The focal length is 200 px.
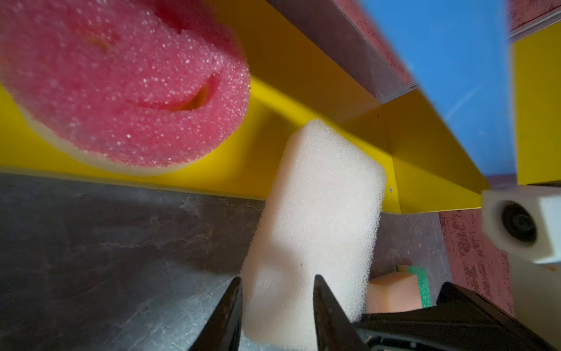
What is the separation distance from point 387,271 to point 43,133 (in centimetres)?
36.7

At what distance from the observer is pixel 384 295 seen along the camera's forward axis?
0.226 meters

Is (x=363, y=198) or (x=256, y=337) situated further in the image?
(x=363, y=198)

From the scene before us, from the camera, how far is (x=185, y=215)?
0.424 ft

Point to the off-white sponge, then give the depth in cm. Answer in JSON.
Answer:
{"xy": [318, 213], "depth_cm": 11.2}

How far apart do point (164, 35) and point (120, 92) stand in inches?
1.39

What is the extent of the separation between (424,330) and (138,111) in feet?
0.561

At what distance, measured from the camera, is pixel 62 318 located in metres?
0.087

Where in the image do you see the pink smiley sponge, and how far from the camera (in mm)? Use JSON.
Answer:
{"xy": [121, 85], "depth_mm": 78}

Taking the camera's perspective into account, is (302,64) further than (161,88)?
Yes

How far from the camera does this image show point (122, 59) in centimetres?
7.9

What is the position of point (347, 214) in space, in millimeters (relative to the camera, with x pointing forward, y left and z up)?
(120, -42, -23)

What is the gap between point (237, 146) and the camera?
152mm

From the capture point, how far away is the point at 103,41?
0.076 metres

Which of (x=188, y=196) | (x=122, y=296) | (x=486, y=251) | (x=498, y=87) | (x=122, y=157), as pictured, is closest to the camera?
(x=498, y=87)

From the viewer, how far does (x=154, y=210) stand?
0.119 m

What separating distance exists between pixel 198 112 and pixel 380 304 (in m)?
0.265

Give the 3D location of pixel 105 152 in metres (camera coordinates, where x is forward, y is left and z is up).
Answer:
(0.074, 0.065, 0.008)

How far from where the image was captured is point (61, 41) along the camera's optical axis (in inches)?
2.68
